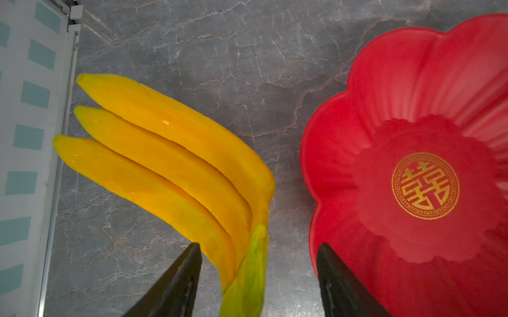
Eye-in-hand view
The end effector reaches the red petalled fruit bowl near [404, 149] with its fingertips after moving 15.1 centimeters to the right, 1.1 centimeters up and 9.8 centimeters forward.
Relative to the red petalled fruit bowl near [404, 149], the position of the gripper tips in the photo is lower.
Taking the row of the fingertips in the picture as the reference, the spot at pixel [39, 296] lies below it.
